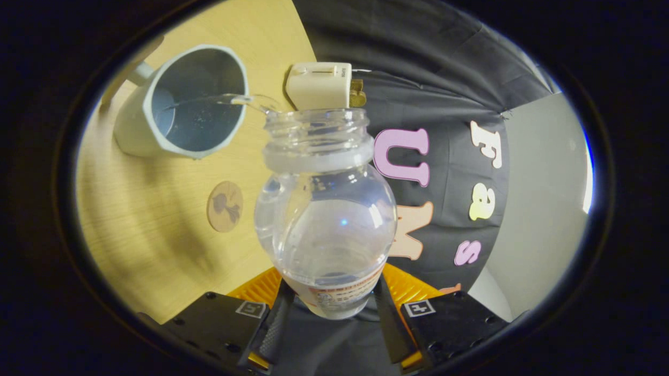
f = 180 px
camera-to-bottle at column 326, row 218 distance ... 6.6 centimetres.
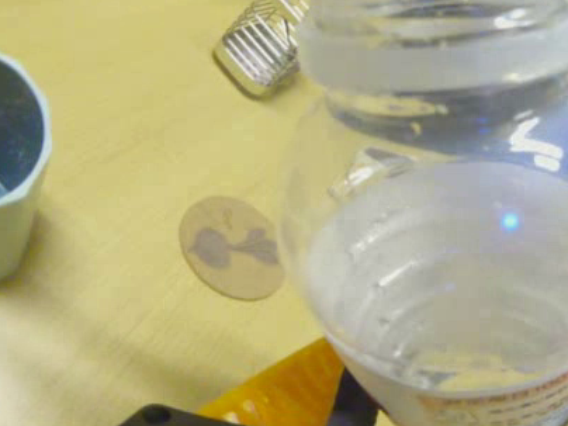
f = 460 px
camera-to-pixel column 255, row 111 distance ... 41.8 centimetres.
